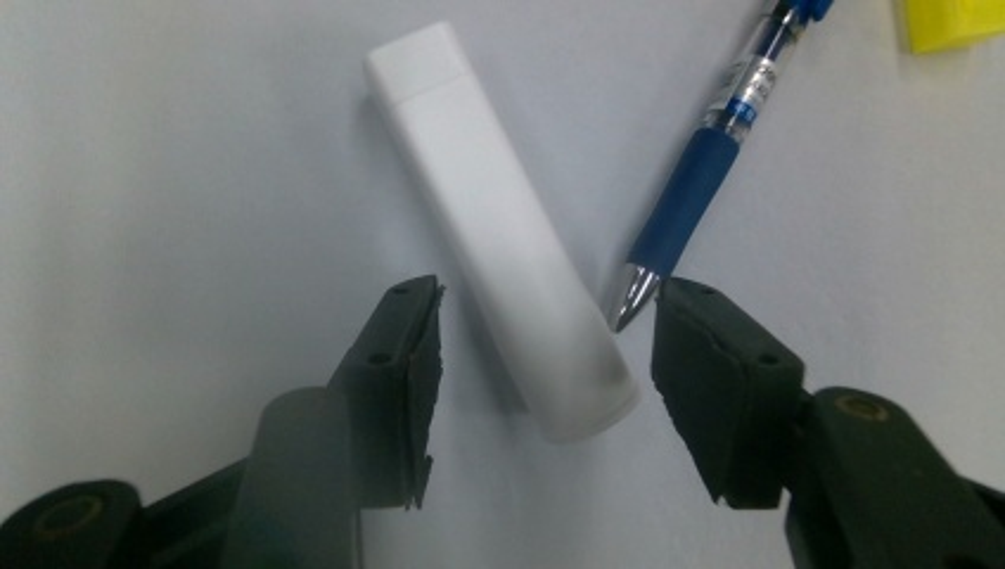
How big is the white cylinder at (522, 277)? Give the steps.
Actual size ~ 9.7 cm
Edge pixels: (403, 39), (598, 429)
Apparent size = sqrt((598 - 403)**2 + (429 - 39)**2) = 436 px
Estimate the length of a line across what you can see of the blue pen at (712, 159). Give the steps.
Actual size ~ 1.1 cm
Edge pixels: (687, 144), (728, 169)
Apparent size = sqrt((728 - 687)**2 + (169 - 144)**2) = 48 px
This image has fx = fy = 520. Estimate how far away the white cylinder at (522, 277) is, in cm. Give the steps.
Distance = focal length * actual size / apparent size = 520 * 9.7 / 436 = 11.6 cm
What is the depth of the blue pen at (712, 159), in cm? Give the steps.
Distance = focal length * actual size / apparent size = 520 * 1.1 / 48 = 11.9 cm
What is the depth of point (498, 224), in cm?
11.4
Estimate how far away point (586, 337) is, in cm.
11.6
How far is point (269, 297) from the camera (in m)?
0.119
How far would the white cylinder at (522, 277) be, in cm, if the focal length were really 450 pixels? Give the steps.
Distance = focal length * actual size / apparent size = 450 * 9.7 / 436 = 10.0 cm
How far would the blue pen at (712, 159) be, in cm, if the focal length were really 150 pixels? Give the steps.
Distance = focal length * actual size / apparent size = 150 * 1.1 / 48 = 3.4 cm
